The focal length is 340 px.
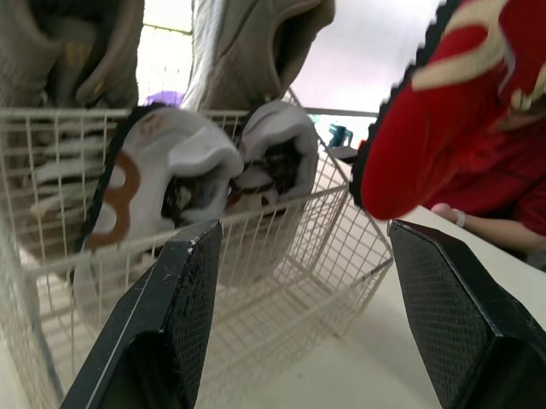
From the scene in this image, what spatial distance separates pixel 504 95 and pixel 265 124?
137mm

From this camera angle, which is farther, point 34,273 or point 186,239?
point 34,273

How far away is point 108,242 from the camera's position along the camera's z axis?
19.4 centimetres

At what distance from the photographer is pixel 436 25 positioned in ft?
0.564

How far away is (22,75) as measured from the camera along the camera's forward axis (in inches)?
6.43

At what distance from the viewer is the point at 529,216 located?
0.840 meters

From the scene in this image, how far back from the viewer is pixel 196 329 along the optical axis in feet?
0.240

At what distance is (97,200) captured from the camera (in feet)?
0.654

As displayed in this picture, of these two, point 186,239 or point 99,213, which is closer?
point 186,239

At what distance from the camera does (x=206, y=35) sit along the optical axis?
266 millimetres

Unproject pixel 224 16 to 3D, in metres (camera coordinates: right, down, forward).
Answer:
(-0.036, -0.143, 0.251)

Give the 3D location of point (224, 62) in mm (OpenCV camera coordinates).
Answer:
(-37, -108, 254)

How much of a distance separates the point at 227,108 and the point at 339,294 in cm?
17.1

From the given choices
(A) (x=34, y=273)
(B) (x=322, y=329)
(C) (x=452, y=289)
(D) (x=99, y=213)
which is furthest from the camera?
(B) (x=322, y=329)

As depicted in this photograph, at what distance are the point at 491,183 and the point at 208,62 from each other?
87.1cm

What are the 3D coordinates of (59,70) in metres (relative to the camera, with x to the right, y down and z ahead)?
(-0.113, -0.071, 0.175)

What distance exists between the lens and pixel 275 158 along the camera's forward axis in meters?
0.234

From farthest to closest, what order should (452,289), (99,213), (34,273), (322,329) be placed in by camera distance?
(322,329), (99,213), (34,273), (452,289)

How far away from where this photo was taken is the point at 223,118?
0.852 ft

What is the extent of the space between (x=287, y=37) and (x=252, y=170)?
0.121m

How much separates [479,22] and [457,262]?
131 millimetres

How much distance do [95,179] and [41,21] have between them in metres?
0.089
